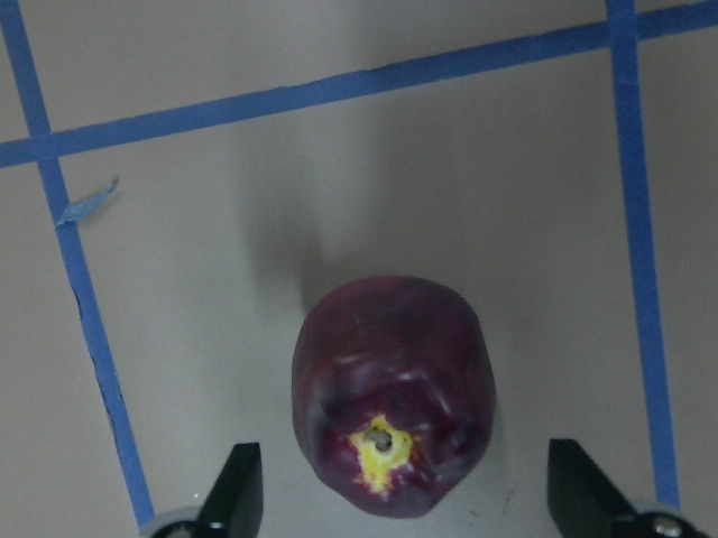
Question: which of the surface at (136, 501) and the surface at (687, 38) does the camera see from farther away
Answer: The surface at (136, 501) lies farther out.

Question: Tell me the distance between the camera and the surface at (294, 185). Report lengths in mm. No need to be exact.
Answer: I'd say 213 mm.

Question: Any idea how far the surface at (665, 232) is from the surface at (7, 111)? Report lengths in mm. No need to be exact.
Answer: The distance is about 273 mm.

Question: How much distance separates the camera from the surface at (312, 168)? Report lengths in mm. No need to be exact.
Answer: 212 mm or so.

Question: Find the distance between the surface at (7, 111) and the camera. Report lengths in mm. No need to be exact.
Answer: 213 mm.

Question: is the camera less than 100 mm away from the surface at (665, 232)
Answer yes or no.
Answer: No.

